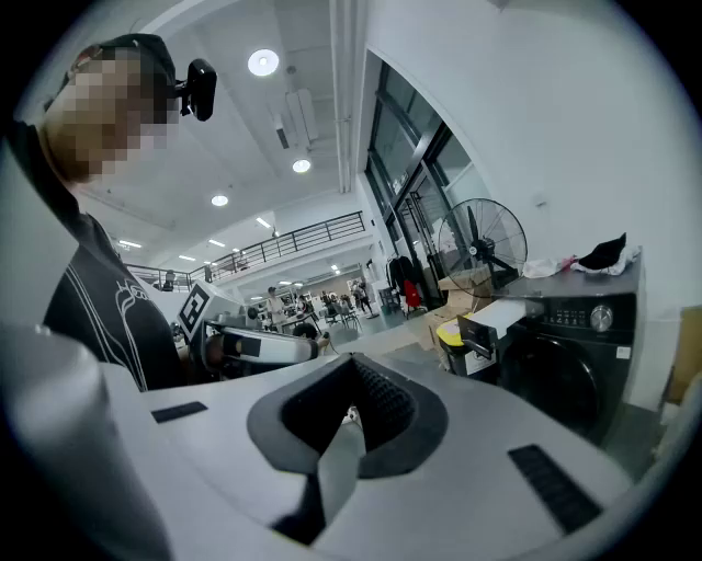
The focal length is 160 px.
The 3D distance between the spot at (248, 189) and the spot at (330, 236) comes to 323 centimeters.
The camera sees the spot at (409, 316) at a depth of 368 centimeters.
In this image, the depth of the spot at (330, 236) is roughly 588 centimeters.
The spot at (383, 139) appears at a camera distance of 343 centimeters.
